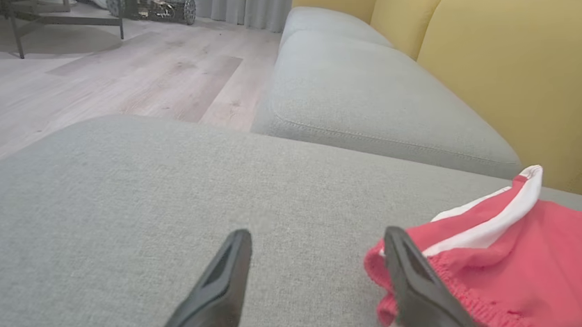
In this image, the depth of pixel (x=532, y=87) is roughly 75.8 cm.
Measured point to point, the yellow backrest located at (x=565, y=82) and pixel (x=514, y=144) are 16.2 cm apart.
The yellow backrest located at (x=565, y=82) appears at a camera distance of 66.7 cm.
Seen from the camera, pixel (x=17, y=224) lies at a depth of 25.8 cm.
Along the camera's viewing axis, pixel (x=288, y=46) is 126.5 cm out.
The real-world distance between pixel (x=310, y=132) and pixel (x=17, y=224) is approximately 45.6 cm.
